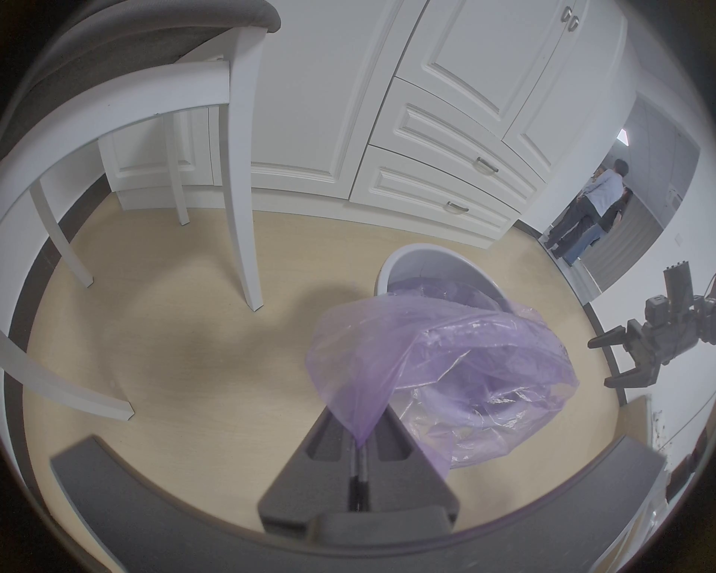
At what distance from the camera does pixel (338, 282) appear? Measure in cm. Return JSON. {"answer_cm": 48.1}
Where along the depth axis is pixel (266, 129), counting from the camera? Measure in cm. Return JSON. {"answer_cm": 35.4}
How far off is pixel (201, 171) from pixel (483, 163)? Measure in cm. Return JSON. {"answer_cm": 83.9}
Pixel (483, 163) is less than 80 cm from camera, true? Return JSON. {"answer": true}
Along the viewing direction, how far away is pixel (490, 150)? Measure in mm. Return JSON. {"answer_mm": 458}
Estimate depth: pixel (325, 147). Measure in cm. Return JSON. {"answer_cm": 42.5}
